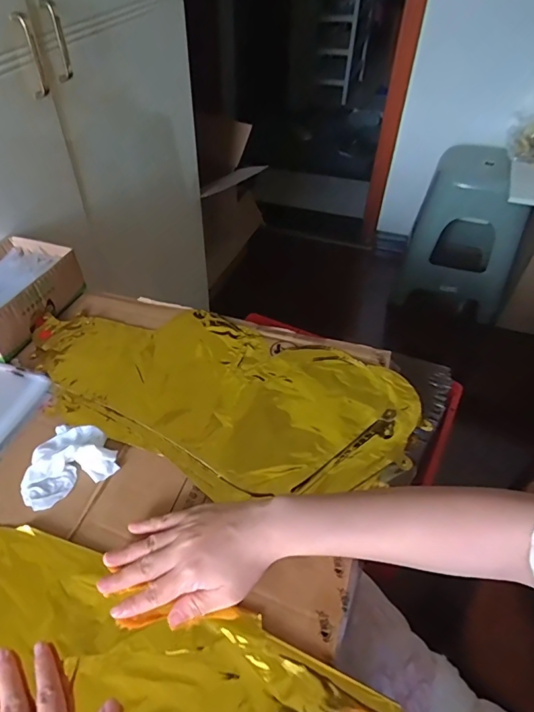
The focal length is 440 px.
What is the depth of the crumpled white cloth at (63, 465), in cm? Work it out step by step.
Edges: (22, 499), (115, 451)
True size ≈ 10.8 cm
Apparent size = sqrt((115 - 22)^2 + (499 - 451)^2) = 105 px
Distance = focal length * true size / apparent size = 440 * 10.8 / 105 = 45.3 cm
